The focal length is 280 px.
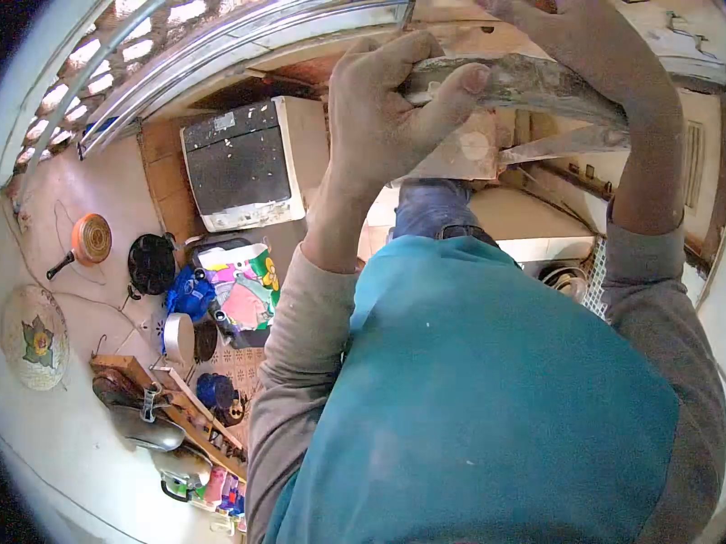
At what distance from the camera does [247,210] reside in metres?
1.161

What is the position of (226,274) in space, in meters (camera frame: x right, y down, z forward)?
(-0.689, 0.016, 1.285)

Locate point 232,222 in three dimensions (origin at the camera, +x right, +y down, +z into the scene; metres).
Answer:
(-0.622, -0.230, 1.205)

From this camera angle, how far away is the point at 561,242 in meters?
1.157

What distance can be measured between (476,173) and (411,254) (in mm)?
372

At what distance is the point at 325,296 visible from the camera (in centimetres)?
23.3

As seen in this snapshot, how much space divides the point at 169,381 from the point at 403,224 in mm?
1096

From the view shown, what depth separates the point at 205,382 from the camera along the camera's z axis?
4.077ft

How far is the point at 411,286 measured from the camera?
296 millimetres

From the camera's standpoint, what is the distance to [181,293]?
1.137m

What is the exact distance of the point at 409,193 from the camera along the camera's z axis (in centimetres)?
61.9

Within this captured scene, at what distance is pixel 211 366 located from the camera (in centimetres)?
133.9

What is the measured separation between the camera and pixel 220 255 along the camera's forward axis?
124.4cm

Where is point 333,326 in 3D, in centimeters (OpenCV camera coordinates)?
(-2.6, 4.8, 24.3)

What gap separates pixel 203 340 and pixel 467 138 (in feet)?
4.851
